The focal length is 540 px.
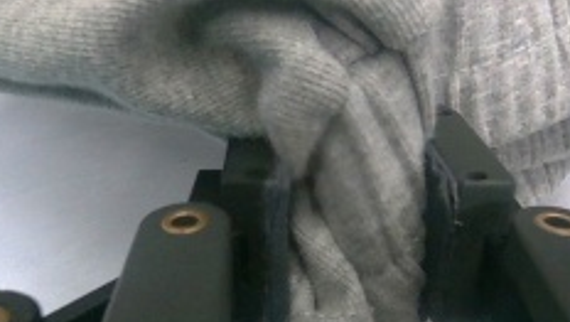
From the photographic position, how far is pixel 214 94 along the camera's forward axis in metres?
0.096

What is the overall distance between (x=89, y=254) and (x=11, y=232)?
0.026 meters

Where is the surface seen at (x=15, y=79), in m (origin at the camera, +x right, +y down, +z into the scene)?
(-0.049, -0.015, 0.100)

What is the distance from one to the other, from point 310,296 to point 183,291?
33 millimetres

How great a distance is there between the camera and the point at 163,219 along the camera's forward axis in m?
0.080

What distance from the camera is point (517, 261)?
7.5 cm

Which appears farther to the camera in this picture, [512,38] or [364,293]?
[512,38]

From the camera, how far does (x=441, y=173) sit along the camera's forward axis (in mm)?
89

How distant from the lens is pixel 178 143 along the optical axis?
0.635 ft

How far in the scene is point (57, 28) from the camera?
0.093 metres

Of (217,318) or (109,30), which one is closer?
(217,318)

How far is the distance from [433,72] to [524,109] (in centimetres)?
3.5

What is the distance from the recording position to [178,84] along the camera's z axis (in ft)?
0.314

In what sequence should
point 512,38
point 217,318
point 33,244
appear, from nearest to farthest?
1. point 217,318
2. point 512,38
3. point 33,244

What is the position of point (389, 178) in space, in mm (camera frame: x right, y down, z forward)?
(18, 3, 92)

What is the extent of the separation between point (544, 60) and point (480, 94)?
0.017 m

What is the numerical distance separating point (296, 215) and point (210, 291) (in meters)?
0.033

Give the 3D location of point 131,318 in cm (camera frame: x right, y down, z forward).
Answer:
(-1.8, 1.8, 6.1)

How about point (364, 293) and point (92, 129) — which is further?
point (92, 129)

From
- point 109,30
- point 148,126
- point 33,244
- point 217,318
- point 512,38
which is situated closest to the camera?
point 217,318

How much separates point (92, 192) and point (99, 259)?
2.3 cm

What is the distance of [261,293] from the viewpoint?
8.7 centimetres

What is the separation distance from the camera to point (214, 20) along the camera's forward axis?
0.092 m
